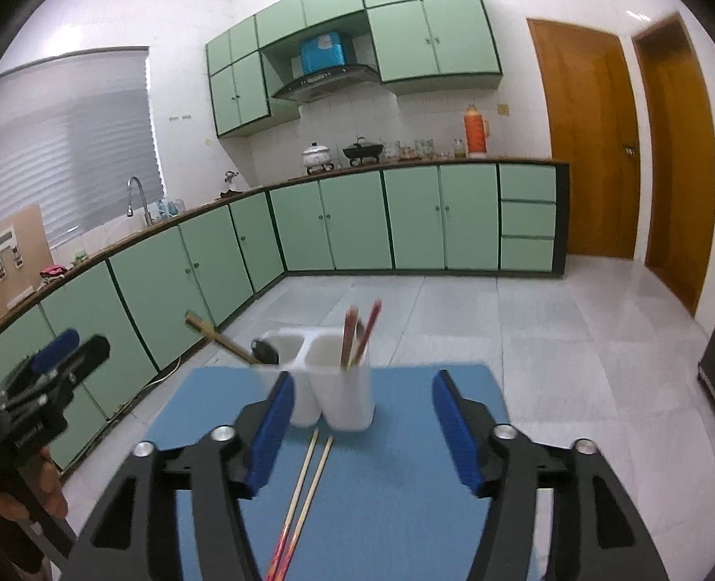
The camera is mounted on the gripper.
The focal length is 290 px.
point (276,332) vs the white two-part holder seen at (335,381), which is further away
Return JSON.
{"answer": "point (276,332)"}
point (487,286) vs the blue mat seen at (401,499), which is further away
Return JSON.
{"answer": "point (487,286)"}
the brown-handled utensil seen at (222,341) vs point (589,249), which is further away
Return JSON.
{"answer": "point (589,249)"}
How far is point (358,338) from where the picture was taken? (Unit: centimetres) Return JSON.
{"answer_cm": 28.0}
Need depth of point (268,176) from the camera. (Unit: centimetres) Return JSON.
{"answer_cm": 264.9}
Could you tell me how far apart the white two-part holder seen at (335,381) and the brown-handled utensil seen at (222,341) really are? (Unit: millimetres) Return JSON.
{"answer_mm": 139}
